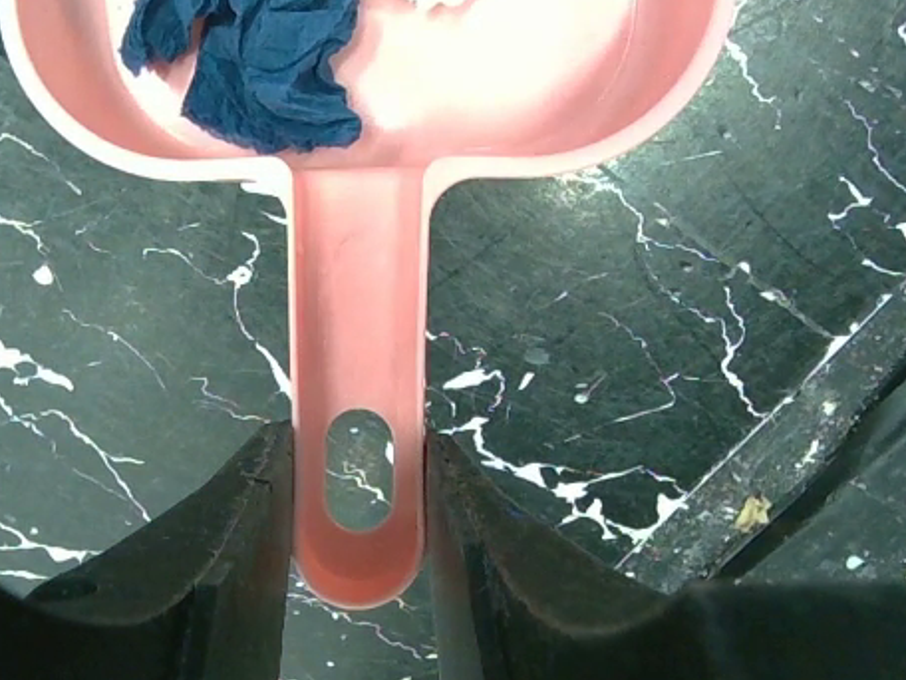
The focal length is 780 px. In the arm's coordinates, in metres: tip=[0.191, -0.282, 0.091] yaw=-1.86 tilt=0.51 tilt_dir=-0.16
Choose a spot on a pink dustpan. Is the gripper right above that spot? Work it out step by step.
Pink dustpan: at (589, 40)
Spot straight below the gripper: (382, 320)
Offset right in the picture ~ 0.045 m
Offset up in the picture ~ 0.074 m
Picture right, in the arm's axes = (cos(yaw), sin(yaw)) = (cos(-1.86), sin(-1.86)) = (-0.285, -0.958)
Picture up, in the arm's axes = (-sin(yaw), cos(yaw)) = (0.958, -0.285)
Move = offset right * picture right + offset up * picture up = 0.045 * (-0.285, -0.958) + 0.074 * (0.958, -0.285) = (0.058, -0.064) m
Goal = tip + move = (0.191, -0.282) + (0.058, -0.064) = (0.249, -0.346) m
Length of the move = sqrt(0.058**2 + (-0.064)**2) = 0.086 m
Lined up (within 0.02 m)? 0.086 >= 0.02, so no
